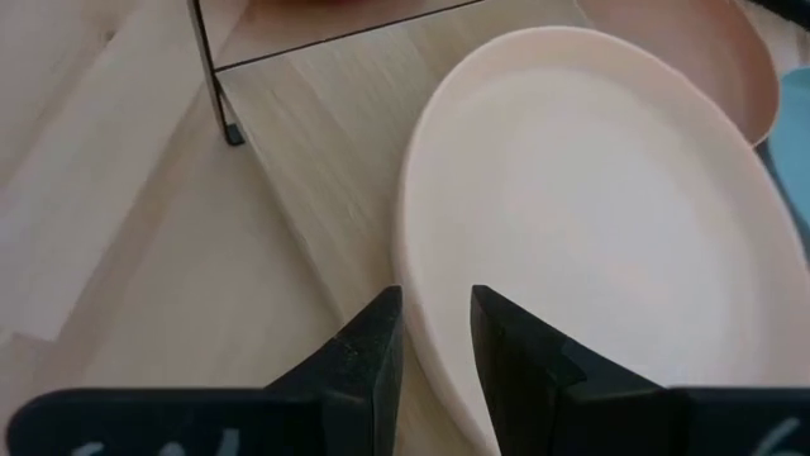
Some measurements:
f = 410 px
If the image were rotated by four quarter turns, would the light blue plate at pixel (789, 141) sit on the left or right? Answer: right
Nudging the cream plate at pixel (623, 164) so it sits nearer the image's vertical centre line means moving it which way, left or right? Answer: left
